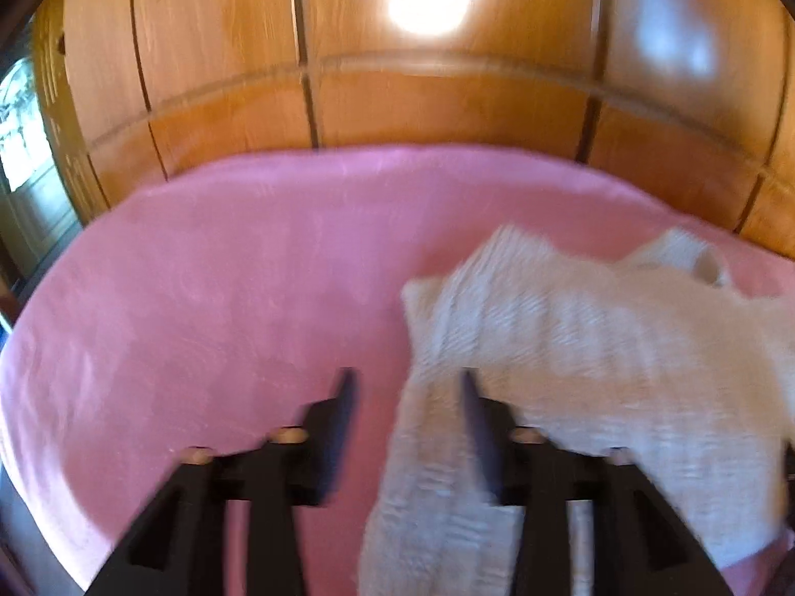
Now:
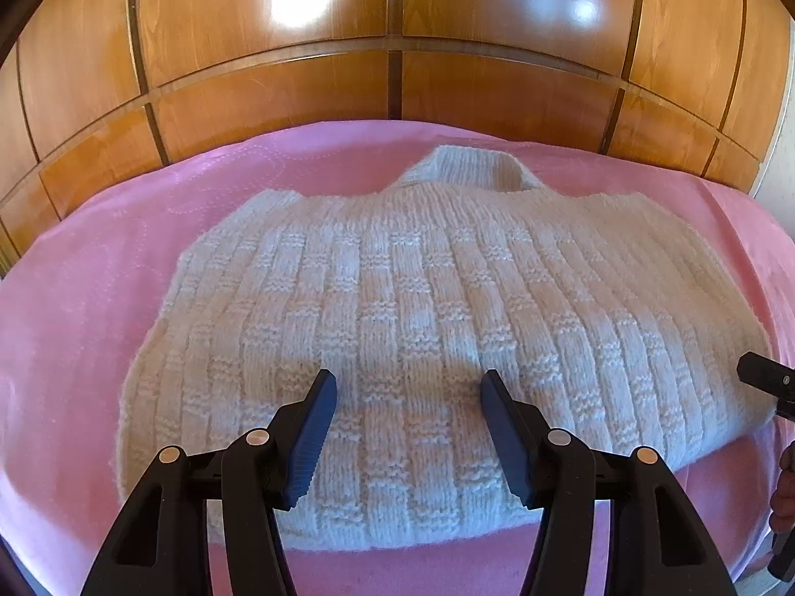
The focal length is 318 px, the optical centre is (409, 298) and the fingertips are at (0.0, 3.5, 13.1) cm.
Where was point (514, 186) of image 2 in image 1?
[710, 280]
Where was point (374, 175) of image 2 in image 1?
[579, 231]
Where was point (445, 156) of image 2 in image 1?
[673, 242]
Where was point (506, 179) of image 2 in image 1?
[707, 272]
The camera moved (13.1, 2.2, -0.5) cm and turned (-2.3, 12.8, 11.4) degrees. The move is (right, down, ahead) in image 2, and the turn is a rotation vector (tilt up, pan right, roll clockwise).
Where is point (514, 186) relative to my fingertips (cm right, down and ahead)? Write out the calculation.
Match in image 1: (710, 280)
Lens distortion: too large to triangulate
Estimated depth: about 24.7 cm
Right of the camera: about 8.9 cm
Down from the camera: about -9.4 cm
Offset = (right, down, depth) - fingertips = (8.9, -9.4, 24.7) - (0.0, 3.5, 13.1) = (8.9, -12.9, 11.6) cm
Between the fingers? no
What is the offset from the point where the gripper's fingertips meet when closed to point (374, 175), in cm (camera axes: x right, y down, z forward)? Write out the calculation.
Match in image 1: (579, 231)
Lens distortion: too large to triangulate
Estimated depth: about 30.2 cm
Right of the camera: about -3.5 cm
Down from the camera: about -12.3 cm
Offset = (right, down, depth) - fingertips = (-3.5, -12.3, 30.2) - (0.0, 3.5, 13.1) = (-3.5, -15.8, 17.1) cm
Between the fingers? no
